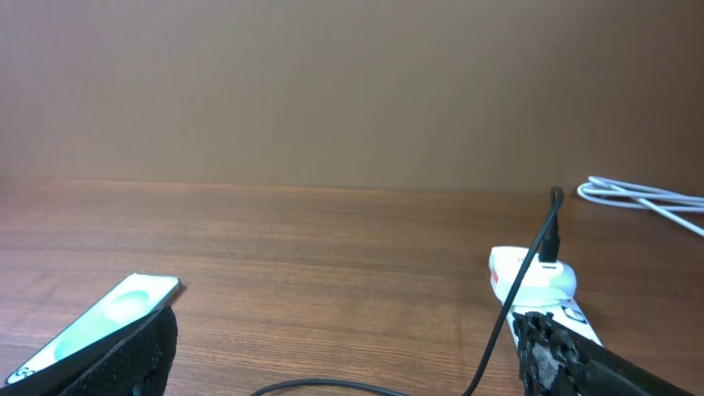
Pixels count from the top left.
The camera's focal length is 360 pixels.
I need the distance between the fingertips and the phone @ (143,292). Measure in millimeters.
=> Around 368 mm, I'd say.
